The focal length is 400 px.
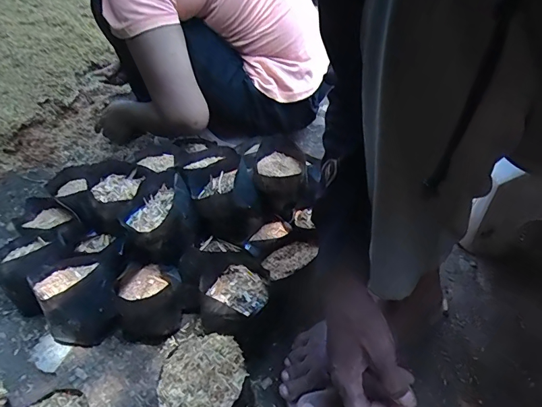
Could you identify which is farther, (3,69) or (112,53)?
(112,53)

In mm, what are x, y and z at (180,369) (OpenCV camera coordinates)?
(-91, 167, 407)

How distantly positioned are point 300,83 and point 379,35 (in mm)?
576

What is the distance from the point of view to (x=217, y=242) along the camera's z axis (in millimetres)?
583

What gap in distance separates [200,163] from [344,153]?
0.308 metres

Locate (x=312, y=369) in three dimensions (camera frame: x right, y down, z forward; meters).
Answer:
(0.049, 0.197, 0.480)

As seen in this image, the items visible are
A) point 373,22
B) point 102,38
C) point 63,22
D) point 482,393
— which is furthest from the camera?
point 102,38

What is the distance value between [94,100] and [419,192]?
1006 millimetres

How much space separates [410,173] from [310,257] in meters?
0.265

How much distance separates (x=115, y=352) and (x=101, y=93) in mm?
807

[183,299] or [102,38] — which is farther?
[102,38]

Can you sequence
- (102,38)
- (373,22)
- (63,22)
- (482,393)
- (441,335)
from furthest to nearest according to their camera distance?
(102,38), (63,22), (441,335), (482,393), (373,22)

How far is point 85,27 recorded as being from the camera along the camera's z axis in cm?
97.3

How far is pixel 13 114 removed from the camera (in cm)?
96.7

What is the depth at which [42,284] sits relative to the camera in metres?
0.542

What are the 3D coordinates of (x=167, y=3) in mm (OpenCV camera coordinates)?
(-169, -328, 660)

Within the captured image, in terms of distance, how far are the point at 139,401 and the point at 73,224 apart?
288mm

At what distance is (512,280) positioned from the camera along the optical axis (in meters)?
0.608

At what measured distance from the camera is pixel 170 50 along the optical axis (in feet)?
2.269

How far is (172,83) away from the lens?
2.365ft

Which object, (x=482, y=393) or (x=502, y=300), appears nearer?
(x=482, y=393)

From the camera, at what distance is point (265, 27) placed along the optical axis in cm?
74.3

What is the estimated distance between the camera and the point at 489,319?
0.557m
